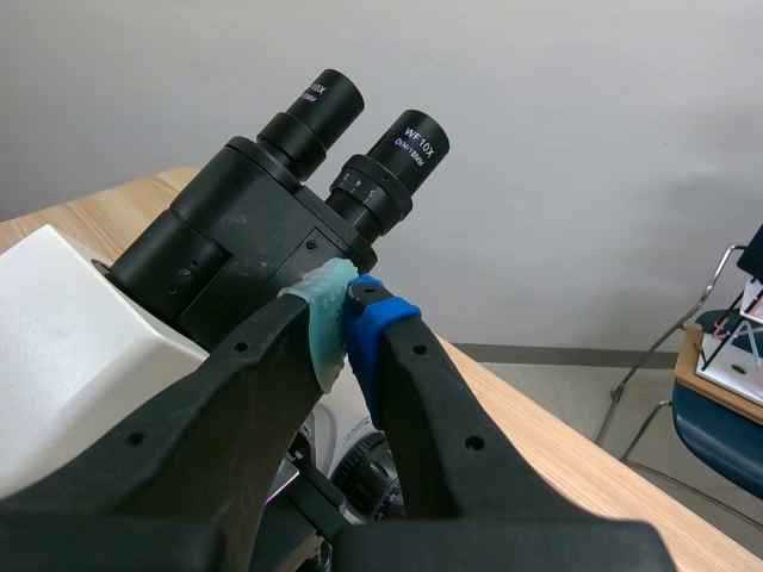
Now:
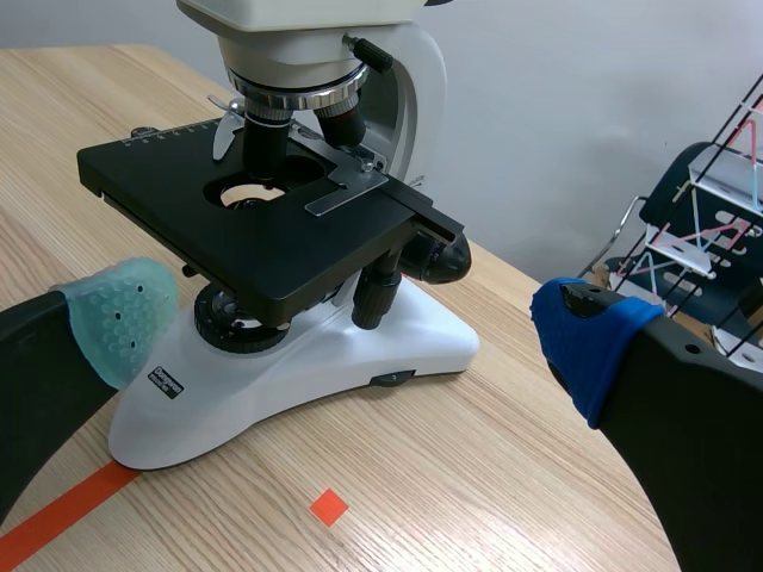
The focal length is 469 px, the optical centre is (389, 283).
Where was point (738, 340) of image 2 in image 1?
out of view
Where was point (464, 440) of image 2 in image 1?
out of view
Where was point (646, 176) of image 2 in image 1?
[747, 214]
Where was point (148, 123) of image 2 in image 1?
hidden
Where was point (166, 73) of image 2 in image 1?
hidden
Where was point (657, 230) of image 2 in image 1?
[759, 291]
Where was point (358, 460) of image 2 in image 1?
out of view
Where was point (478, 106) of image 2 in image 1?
[532, 161]
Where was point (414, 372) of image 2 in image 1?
out of view
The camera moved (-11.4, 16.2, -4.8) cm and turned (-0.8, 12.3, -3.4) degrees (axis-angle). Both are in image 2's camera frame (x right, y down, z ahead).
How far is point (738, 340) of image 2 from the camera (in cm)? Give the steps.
In image 1: out of view, so can't triangulate
Depth ≈ 114.9 cm
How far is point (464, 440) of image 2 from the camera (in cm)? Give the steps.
In image 1: out of view, so can't triangulate
Depth ≈ 38.7 cm
